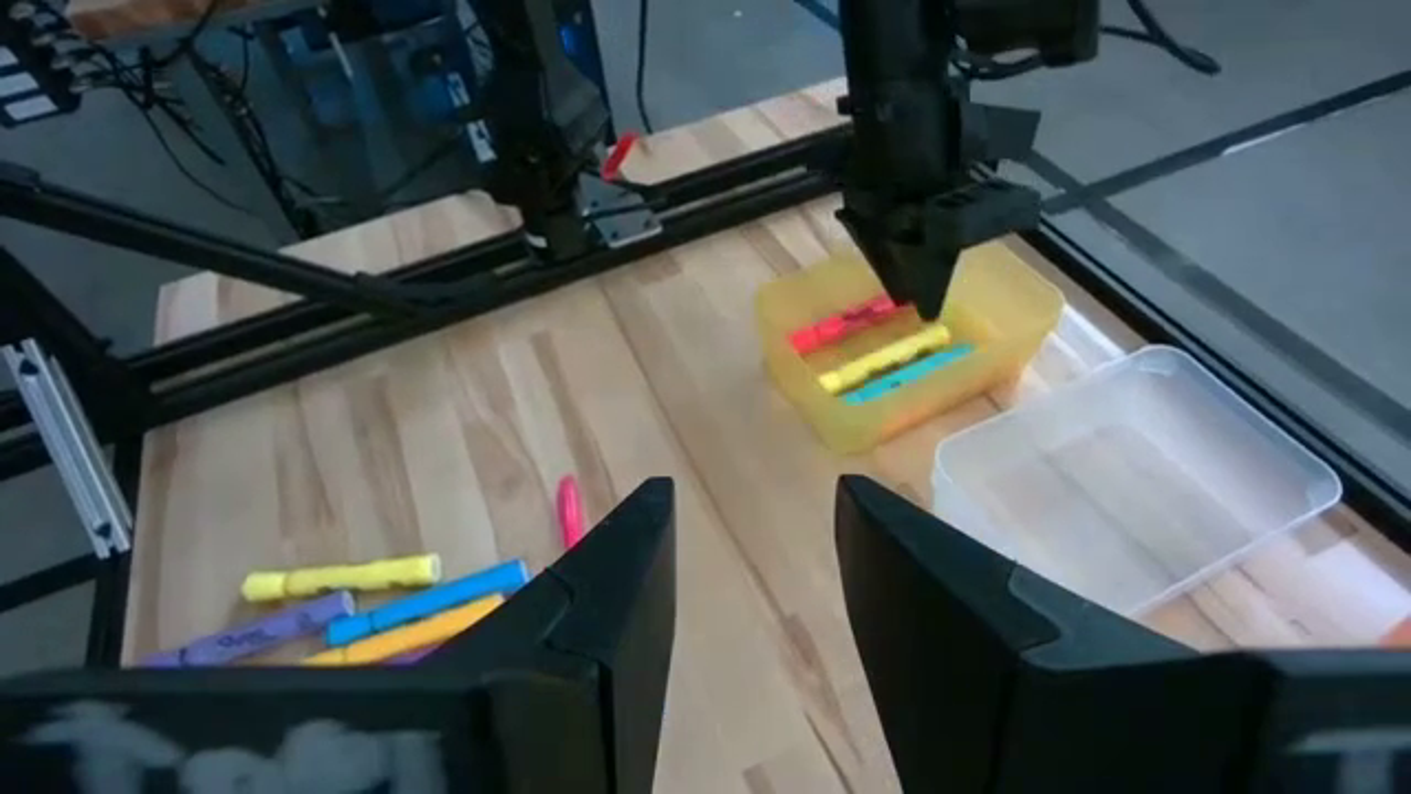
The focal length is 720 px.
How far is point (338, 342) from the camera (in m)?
0.582
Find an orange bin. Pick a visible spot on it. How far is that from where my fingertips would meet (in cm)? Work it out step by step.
Where the fingertips would meet: pixel (770, 515), depth ~ 10.9 cm
Orange bin: pixel (1002, 309), depth ~ 53.2 cm
Ahead = object depth - fingertip depth = 53.2 - 10.9 = 42.3 cm
Right of the fingertips ~ 21.2 cm
Down from the fingertips ~ -8.0 cm
Straight-line distance = sqrt(ahead**2 + right**2 + down**2) = sqrt(42.3**2 + 21.2**2 + (-8.0)**2) = 48.0 cm
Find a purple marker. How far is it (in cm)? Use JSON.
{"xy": [296, 620], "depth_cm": 43.0}
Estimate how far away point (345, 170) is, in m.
2.164
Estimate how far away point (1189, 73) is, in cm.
240.2
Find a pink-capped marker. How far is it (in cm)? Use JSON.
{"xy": [569, 506], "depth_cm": 47.5}
